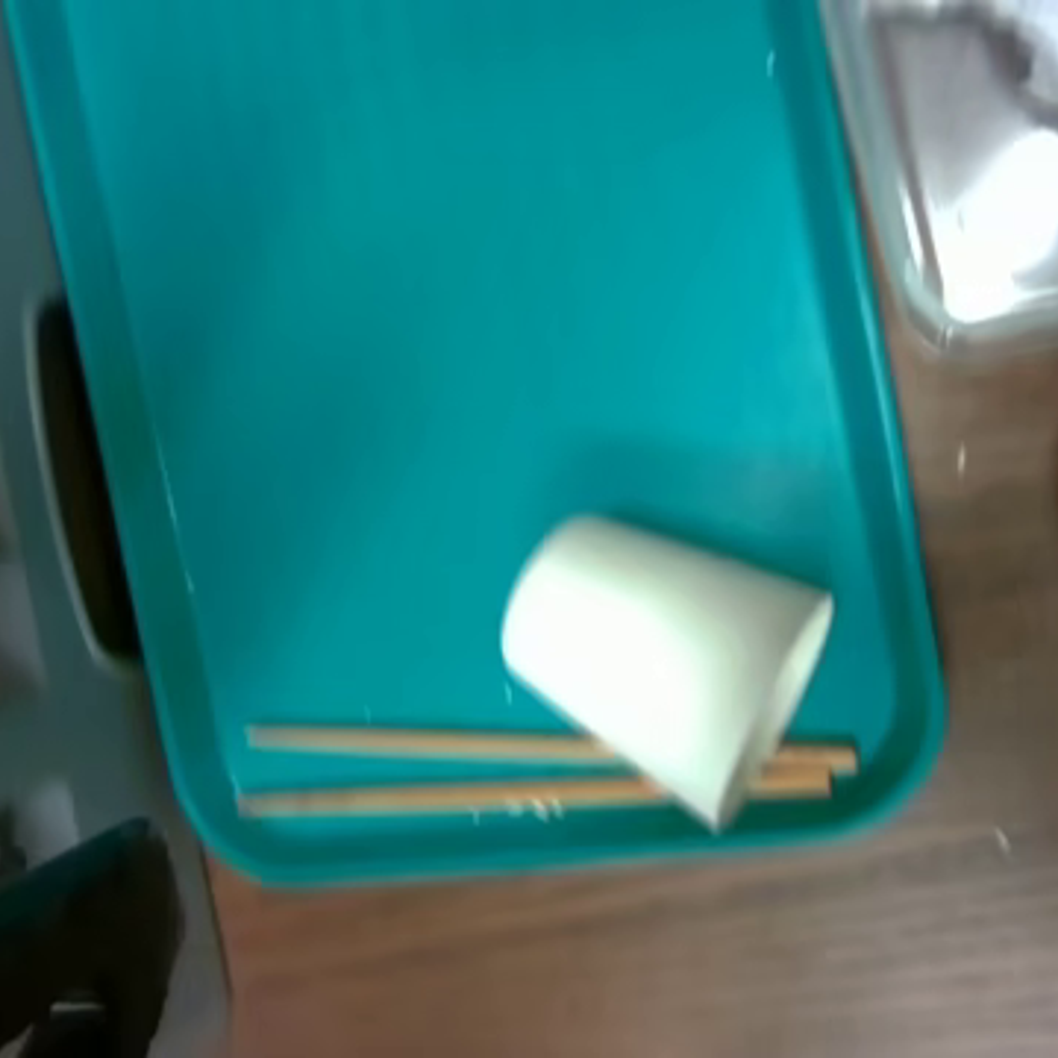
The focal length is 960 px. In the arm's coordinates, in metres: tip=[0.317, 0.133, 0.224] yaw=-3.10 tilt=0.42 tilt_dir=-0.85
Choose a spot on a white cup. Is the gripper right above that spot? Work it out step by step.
White cup: at (659, 636)
Spot straight below the gripper: (823, 559)
Offset right in the image ≈ -0.040 m
Offset up in the image ≈ -0.014 m
Image right, in the arm's axes = (cos(yaw), sin(yaw)) = (cos(-3.10), sin(-3.10)) = (-0.999, -0.042)
Image up, in the arm's axes = (-sin(yaw), cos(yaw)) = (0.042, -0.999)
Move = offset right × image right + offset up × image up = -0.040 × (-0.999, -0.042) + (-0.014) × (0.042, -0.999) = (0.039, 0.016) m
Target = tip + move = (0.317, 0.133) + (0.039, 0.016) = (0.356, 0.149) m
Distance to move = √(0.039² + 0.016²) = 0.042 m
Lined up (within 0.02 m)? 0.042 ≥ 0.02, so no
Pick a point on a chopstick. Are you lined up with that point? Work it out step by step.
Chopstick: at (268, 736)
Spot straight below the gripper: (823, 559)
Offset right in the image ≈ -0.219 m
Offset up in the image ≈ -0.082 m
Image right, in the arm's axes = (cos(yaw), sin(yaw)) = (cos(-3.10), sin(-3.10)) = (-0.999, -0.042)
Image up, in the arm's axes = (-sin(yaw), cos(yaw)) = (0.042, -0.999)
Move = offset right × image right + offset up × image up = -0.219 × (-0.999, -0.042) + (-0.082) × (0.042, -0.999) = (0.215, 0.091) m
Target = tip + move = (0.317, 0.133) + (0.215, 0.091) = (0.532, 0.224) m
Distance to move = √(0.215² + 0.091²) = 0.233 m
Lined up (within 0.02 m)? 0.233 ≥ 0.02, so no
